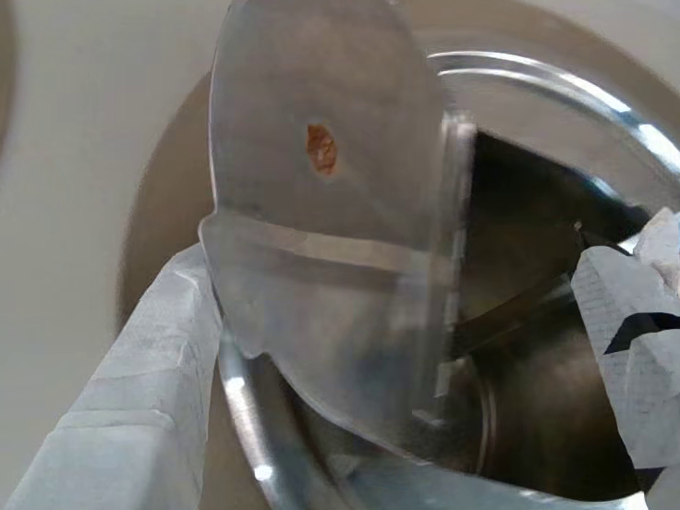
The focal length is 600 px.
* **depth of the countertop well near (x=546, y=224):** 24.4 cm
* **the spot at (x=478, y=224) z distance from camera:** 23.7 cm
* **distance camera to the spot at (x=58, y=399):** 16.4 cm
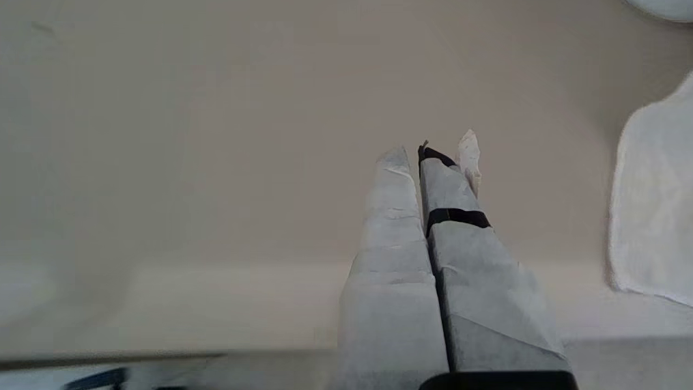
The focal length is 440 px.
* **depth of the beige countertop near (x=217, y=105):** 27.2 cm
* **the spot at (x=493, y=69) z distance from camera:** 28.9 cm
* **distance camera to the spot at (x=84, y=21):** 28.0 cm
